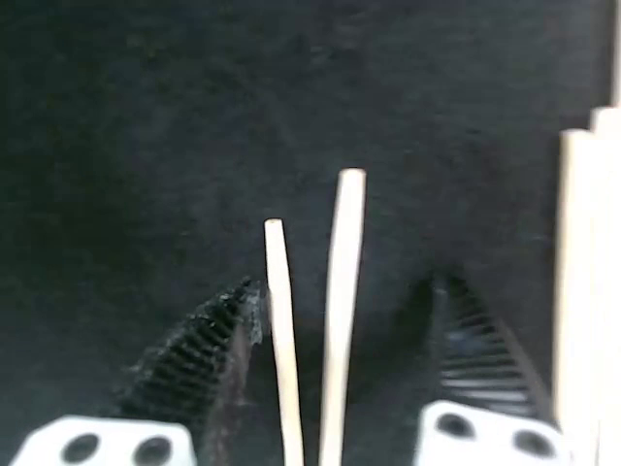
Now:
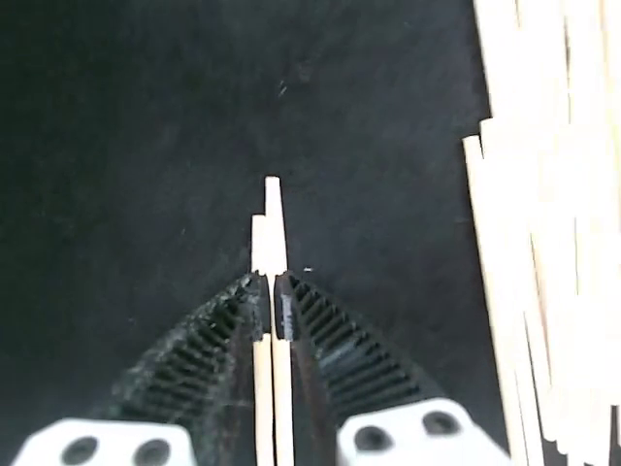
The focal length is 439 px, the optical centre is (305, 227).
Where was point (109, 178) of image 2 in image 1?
[95, 168]
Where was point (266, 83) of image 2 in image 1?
[295, 50]
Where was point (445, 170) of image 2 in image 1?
[534, 172]
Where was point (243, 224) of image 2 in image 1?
[260, 228]
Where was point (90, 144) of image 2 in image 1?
[70, 125]
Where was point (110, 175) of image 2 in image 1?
[96, 164]
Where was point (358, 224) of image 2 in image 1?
[406, 235]
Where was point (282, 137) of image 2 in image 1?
[314, 123]
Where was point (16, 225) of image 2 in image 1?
out of view
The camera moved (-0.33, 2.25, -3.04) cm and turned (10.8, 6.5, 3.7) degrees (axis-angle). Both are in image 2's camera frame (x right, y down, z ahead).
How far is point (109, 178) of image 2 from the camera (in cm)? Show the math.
Same point in image 1: (95, 168)
Lens distortion: small
With the camera's turn undone = (95, 168) rotated by (-10.8, -6.5, -3.7) degrees = (30, 266)
Parallax in y = 266 − 178 = 88 px
Pixels from centre = 266 − 227 = 39 px
Depth = (focal length × move down − pixels from centre × move ahead) ÷ parallax = (439 × 2.25 − 39 × (-3.04)) ÷ 88 = (987.75 − (-118.56)) ÷ 88 = 1106.31 ÷ 88 = 12.6 cm
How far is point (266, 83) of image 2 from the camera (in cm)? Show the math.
Same point in image 1: (295, 50)
Lens distortion: small
With the camera's turn undone = (295, 50) rotated by (-10.8, -6.5, -3.7) degrees = (238, 142)
Parallax in y = 142 − 83 = 59 px
Pixels from centre = 142 − 227 = -85 px
Depth = (focal length × move down − pixels from centre × move ahead) ÷ parallax = (439 × 2.25 − (-85) × (-3.04)) ÷ 59 = (987.75 − 258.4) ÷ 59 = 729.35 ÷ 59 = 12.4 cm
